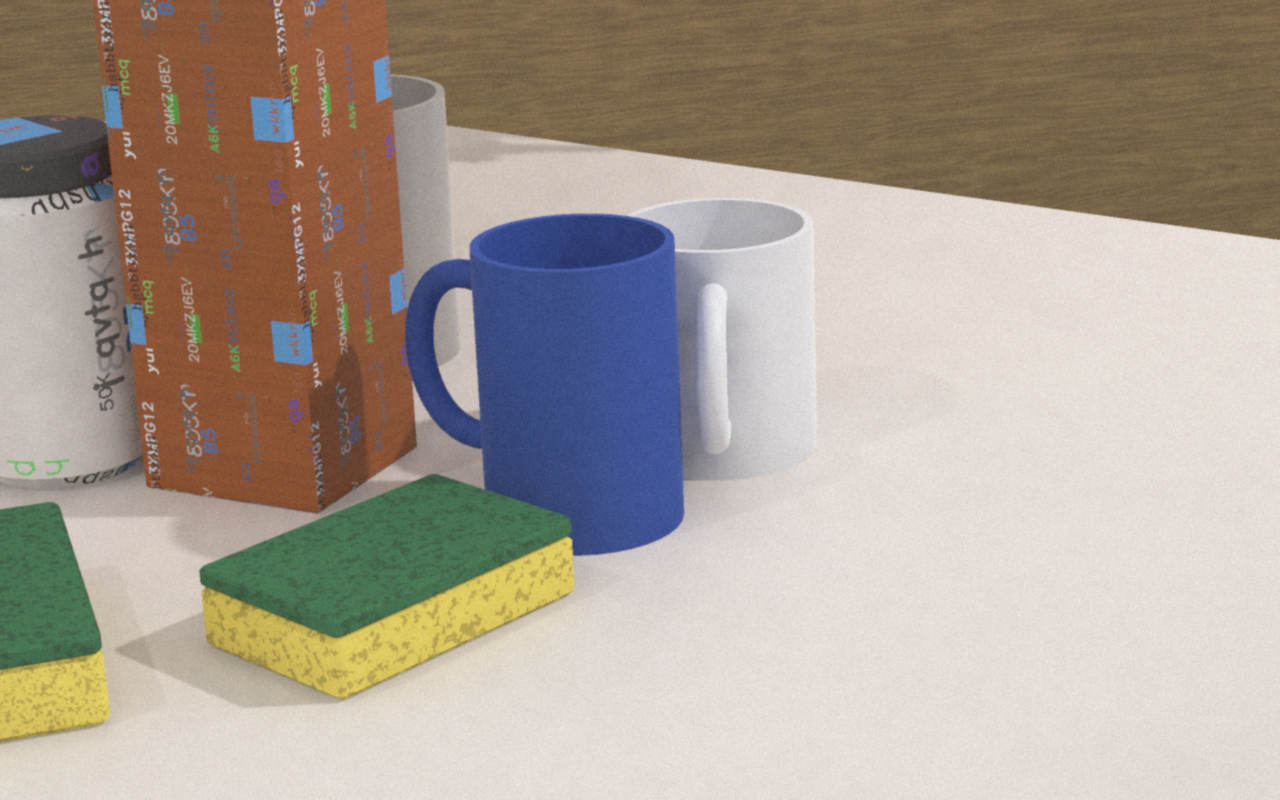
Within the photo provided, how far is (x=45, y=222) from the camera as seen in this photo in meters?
0.899

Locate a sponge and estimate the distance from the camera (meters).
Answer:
(386, 583), 0.779 meters

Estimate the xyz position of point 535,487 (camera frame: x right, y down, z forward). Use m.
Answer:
(-0.034, 0.029, 0.856)

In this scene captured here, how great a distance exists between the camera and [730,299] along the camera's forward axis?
2.941 feet

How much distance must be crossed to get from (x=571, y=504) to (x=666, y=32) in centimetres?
277.4

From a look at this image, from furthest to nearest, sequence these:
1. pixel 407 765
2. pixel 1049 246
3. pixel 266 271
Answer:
1. pixel 1049 246
2. pixel 266 271
3. pixel 407 765

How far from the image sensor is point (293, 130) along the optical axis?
2.825 feet

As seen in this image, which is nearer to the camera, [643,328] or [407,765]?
[407,765]

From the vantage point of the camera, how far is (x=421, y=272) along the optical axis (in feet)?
3.375

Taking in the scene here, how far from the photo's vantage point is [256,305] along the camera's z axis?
885 mm

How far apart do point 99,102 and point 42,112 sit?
74mm

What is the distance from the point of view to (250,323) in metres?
0.889

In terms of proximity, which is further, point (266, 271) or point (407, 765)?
point (266, 271)

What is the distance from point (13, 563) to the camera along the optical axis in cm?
79.9

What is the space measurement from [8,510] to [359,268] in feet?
0.491

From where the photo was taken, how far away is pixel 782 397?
0.916 m

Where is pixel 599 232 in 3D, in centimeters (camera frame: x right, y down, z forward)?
(-1.4, -5.7, 88.9)
